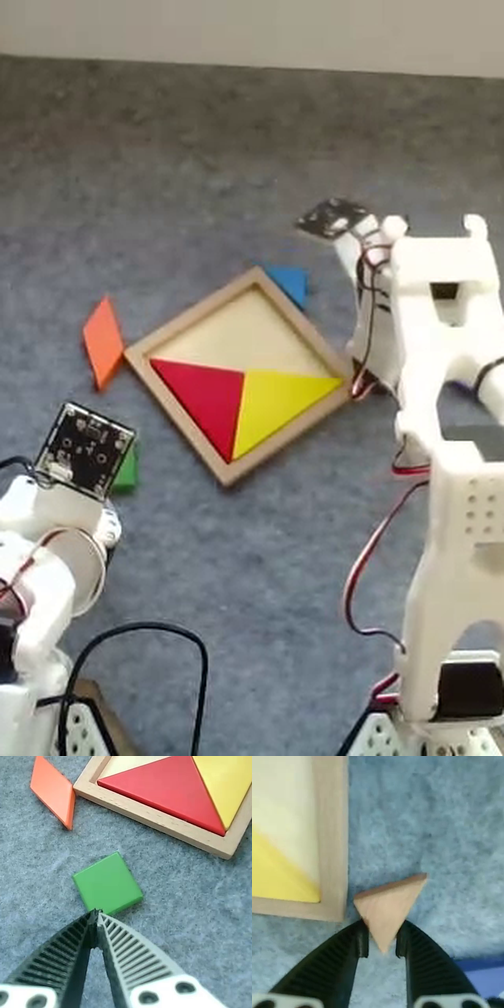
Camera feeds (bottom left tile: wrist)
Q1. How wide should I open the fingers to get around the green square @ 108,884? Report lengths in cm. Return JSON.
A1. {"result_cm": 3.5}

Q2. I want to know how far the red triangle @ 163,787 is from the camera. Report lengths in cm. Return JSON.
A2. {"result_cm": 16.3}

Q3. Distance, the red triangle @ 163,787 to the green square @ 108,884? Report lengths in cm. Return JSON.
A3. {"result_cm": 7.7}

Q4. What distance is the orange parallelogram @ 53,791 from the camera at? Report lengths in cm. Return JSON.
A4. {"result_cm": 17.8}

